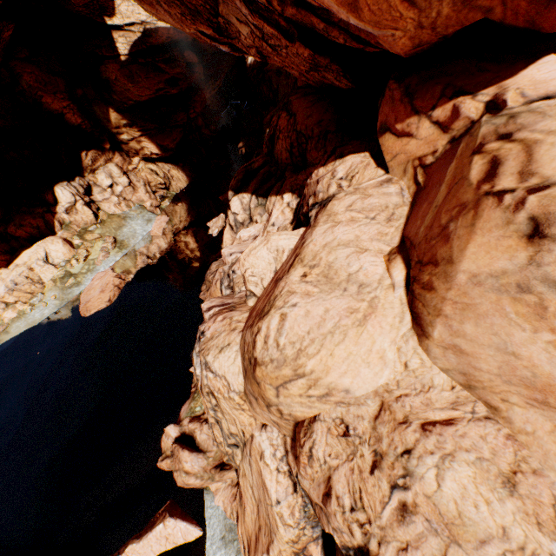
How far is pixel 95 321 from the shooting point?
2200cm

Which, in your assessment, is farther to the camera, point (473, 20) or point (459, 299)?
point (473, 20)

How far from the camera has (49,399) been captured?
17.8 metres

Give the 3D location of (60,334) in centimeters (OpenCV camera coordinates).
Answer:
(-1723, 444, 2202)

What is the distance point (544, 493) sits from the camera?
4008 mm

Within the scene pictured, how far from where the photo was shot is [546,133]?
16.4 feet

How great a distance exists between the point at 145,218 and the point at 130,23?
18235mm

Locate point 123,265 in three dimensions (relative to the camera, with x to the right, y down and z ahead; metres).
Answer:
(-14.79, -1.21, 26.67)

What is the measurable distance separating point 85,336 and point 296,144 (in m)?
20.4

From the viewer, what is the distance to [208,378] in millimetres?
8945

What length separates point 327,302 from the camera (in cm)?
654

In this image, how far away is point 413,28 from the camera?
21.0ft

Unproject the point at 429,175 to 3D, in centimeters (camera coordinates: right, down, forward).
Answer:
(393, -267, 720)

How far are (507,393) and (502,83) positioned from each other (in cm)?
672

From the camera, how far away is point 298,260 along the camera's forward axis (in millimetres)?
7664

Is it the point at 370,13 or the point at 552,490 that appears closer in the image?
the point at 552,490

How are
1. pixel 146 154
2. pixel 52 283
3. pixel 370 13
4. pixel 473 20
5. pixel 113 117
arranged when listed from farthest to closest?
1. pixel 146 154
2. pixel 113 117
3. pixel 52 283
4. pixel 473 20
5. pixel 370 13

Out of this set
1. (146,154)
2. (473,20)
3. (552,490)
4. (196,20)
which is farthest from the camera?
(146,154)

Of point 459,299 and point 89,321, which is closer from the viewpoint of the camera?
point 459,299

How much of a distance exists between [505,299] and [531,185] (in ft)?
6.19

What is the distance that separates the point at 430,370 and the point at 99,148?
3628 centimetres

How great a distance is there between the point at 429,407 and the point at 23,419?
23198 mm

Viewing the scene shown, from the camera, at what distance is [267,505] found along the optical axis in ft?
25.4
